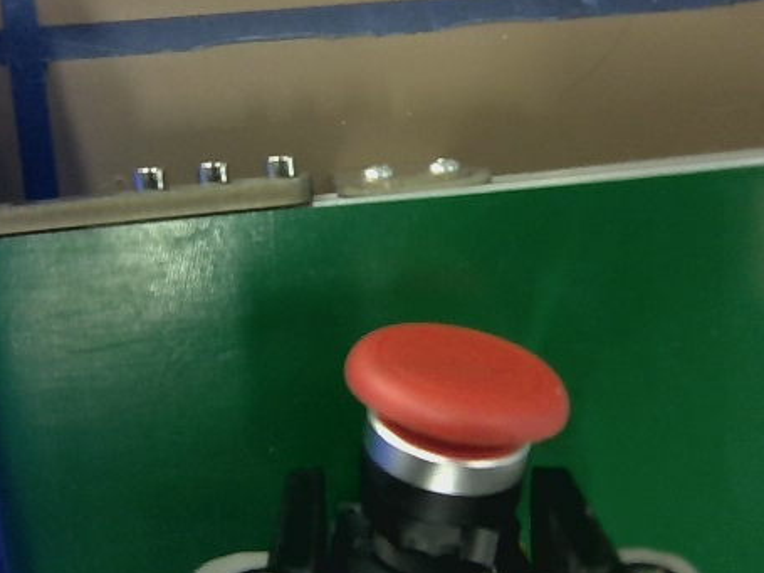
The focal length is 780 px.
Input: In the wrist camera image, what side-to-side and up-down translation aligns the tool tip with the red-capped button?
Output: 0.2 inches to the right and 1.3 inches up
